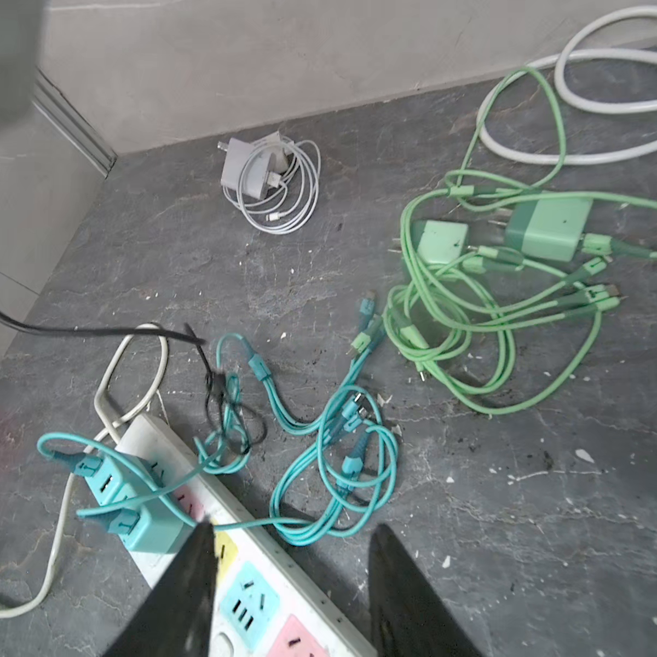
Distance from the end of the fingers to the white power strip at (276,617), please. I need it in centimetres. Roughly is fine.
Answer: 17 cm
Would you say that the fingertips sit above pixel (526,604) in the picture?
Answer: yes
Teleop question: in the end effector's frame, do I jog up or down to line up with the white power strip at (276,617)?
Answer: down
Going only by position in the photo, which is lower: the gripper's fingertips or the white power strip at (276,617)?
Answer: the white power strip at (276,617)
